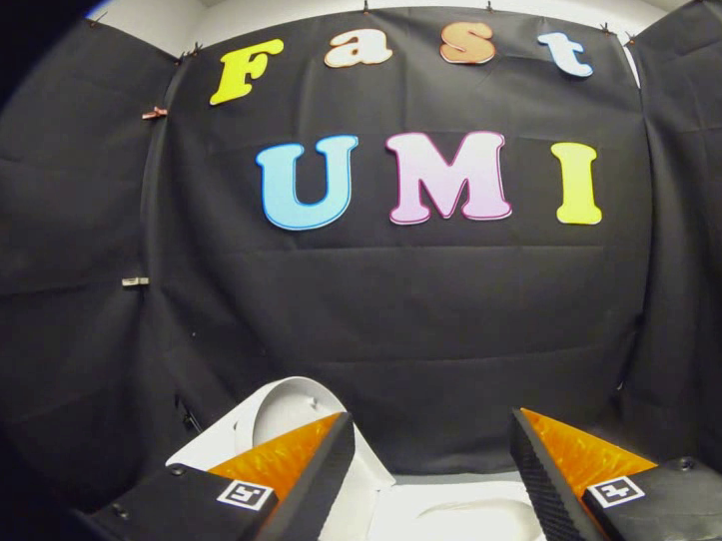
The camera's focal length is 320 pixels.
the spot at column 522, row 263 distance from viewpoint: 0.870 meters
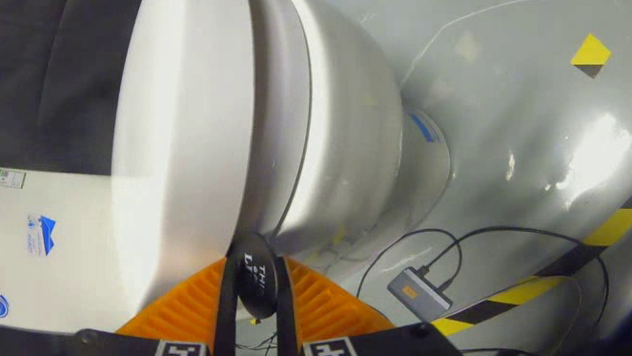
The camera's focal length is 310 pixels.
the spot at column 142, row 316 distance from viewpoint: 0.088 meters
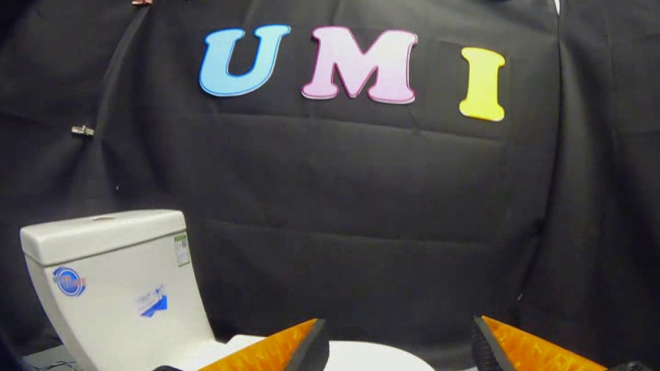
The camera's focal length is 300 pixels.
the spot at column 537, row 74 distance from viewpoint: 0.854 meters
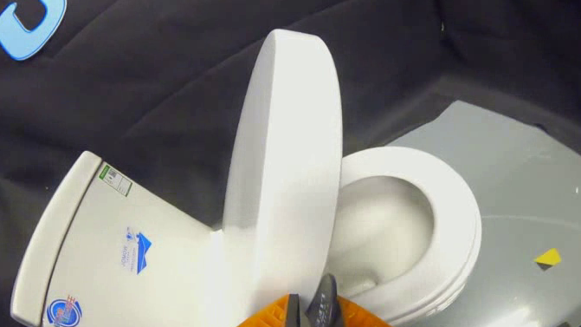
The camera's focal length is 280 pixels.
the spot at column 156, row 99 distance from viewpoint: 0.789 meters
